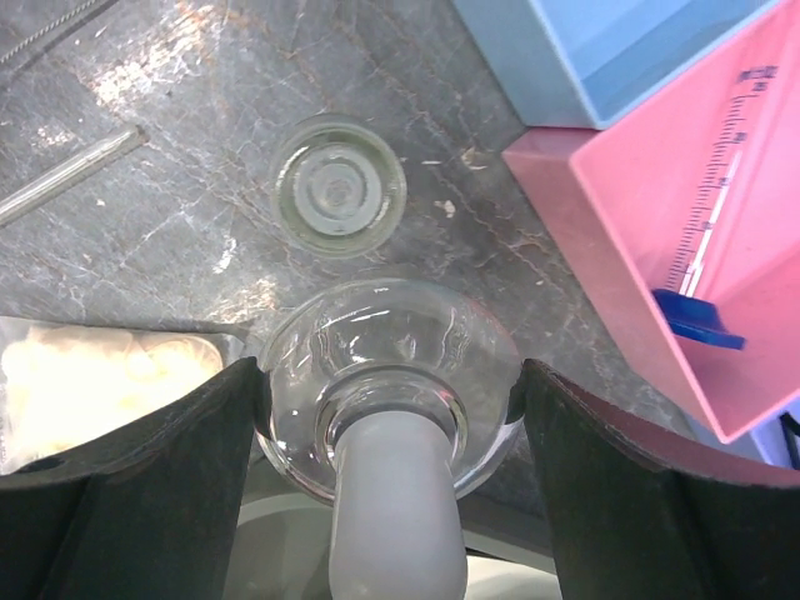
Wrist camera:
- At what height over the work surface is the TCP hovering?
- about 9.7 centimetres
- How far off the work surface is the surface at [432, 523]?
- about 15.2 centimetres
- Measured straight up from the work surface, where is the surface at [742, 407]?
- about 6.3 centimetres
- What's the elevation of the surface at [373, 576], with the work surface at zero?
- about 16.2 centimetres
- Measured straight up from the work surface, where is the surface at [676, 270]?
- about 2.8 centimetres
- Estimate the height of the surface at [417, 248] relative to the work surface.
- about 0.0 centimetres
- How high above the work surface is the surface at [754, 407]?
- about 6.6 centimetres
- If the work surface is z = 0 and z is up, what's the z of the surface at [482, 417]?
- about 11.3 centimetres
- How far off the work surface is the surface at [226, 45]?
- about 0.0 centimetres
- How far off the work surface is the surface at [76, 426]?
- about 2.2 centimetres
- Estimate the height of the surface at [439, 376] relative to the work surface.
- about 11.3 centimetres
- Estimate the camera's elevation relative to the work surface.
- about 23.0 centimetres
